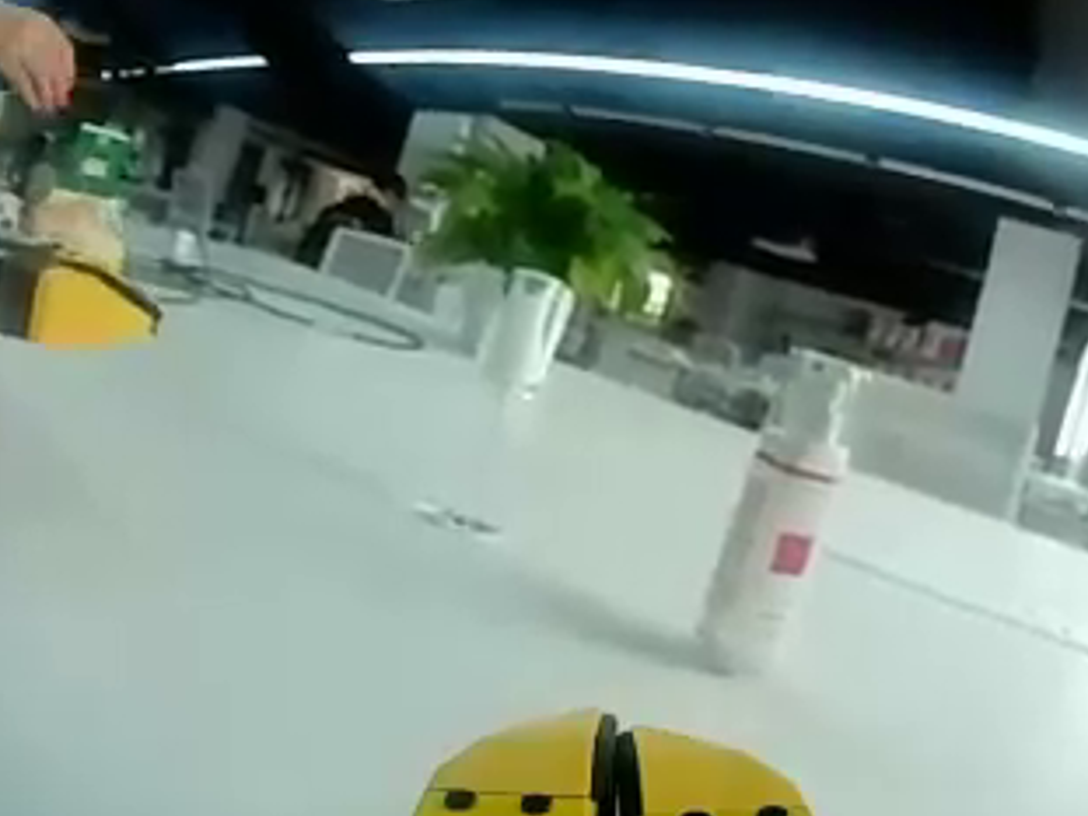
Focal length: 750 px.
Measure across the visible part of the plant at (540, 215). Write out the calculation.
Actual size ≈ 30.6 cm
Edges: (436, 188), (656, 245)
Size in pixels = √((656 - 436)² + (245 - 188)²) = 227 px
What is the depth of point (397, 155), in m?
4.95
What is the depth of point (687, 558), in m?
0.41
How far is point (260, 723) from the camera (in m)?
0.14
